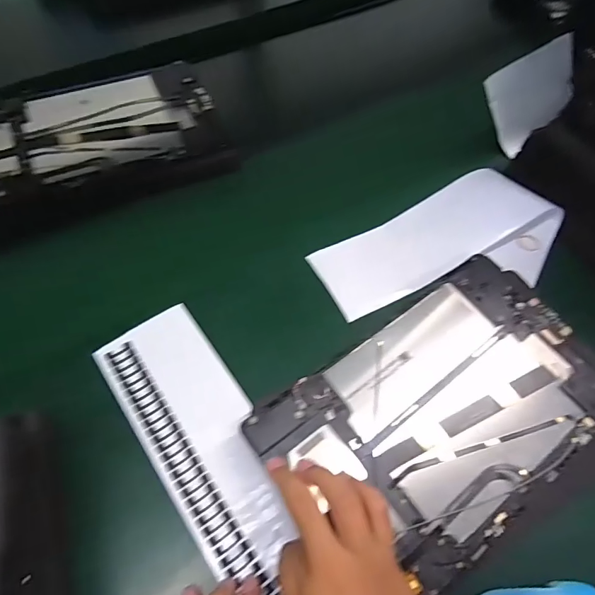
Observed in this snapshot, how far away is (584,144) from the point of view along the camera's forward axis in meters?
0.329

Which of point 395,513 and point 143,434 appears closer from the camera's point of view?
point 395,513

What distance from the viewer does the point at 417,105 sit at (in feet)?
2.701

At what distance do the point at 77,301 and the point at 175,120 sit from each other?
41.6 cm

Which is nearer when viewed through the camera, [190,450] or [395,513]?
[395,513]

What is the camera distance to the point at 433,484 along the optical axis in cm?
26.3

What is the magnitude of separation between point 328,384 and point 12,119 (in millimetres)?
409

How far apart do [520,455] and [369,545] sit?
0.417 ft

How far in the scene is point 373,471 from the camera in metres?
0.268

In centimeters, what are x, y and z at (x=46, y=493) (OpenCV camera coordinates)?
(-15.7, 12.4, 27.2)

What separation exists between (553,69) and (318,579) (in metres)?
0.440

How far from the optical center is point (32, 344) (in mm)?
651

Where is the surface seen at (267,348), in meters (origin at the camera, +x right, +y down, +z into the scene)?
(-0.023, 0.041, 0.337)

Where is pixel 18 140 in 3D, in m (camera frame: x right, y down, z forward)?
(-0.270, -0.152, 0.426)

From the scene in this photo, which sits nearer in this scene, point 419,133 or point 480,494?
point 480,494

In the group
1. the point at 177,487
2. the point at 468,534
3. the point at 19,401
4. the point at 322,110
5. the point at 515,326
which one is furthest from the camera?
the point at 322,110

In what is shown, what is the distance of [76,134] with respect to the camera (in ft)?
1.413

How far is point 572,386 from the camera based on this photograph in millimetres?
298

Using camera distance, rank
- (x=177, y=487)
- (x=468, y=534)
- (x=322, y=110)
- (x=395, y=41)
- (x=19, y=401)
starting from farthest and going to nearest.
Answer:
(x=322, y=110)
(x=395, y=41)
(x=19, y=401)
(x=177, y=487)
(x=468, y=534)

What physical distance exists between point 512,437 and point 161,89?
1.555 feet

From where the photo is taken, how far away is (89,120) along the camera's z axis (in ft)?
1.473

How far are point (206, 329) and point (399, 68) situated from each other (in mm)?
718

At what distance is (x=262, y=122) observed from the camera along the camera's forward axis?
3.162 ft
